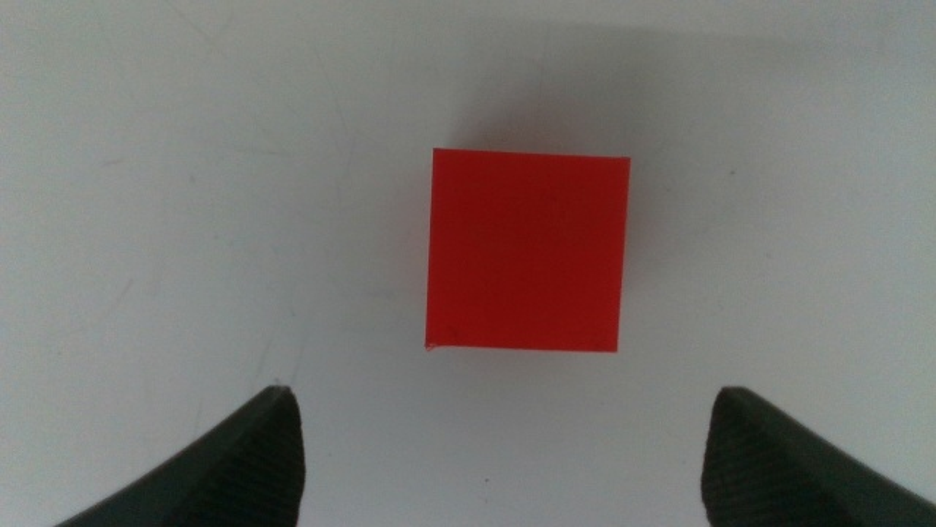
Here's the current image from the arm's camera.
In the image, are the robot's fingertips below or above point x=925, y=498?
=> above
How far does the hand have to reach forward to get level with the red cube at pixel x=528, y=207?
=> 6.2 centimeters
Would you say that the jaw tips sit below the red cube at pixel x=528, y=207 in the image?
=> yes
